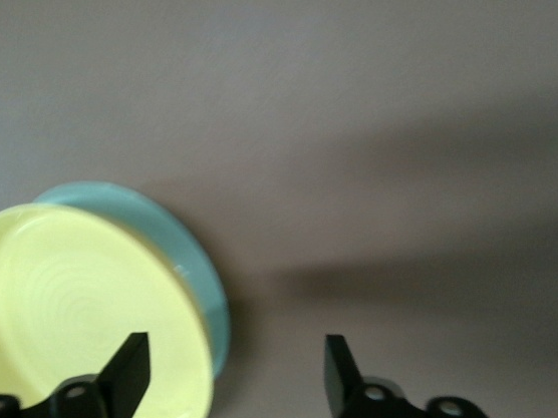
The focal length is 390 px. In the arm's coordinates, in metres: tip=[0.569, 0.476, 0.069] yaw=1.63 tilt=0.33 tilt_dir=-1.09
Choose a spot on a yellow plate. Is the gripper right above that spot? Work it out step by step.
Yellow plate: pixel (55, 284)
Spot straight below the gripper: (283, 281)
Offset right in the picture ~ -0.156 m
Offset up in the picture ~ -0.013 m
Picture right, in the arm's axes = (cos(yaw), sin(yaw)) = (cos(1.63), sin(1.63)) = (-0.059, 0.998)
Picture up, in the arm's axes = (-sin(yaw), cos(yaw)) = (-0.998, -0.059)
Move = offset right * picture right + offset up * picture up = -0.156 * (-0.059, 0.998) + (-0.013) * (-0.998, -0.059) = (0.022, -0.155) m
New position = tip + move = (0.569, 0.476) + (0.022, -0.155) = (0.591, 0.321) m
Length of the move = sqrt(0.022**2 + (-0.155)**2) = 0.157 m
Lined up (within 0.02 m)? 0.157 >= 0.02, so no
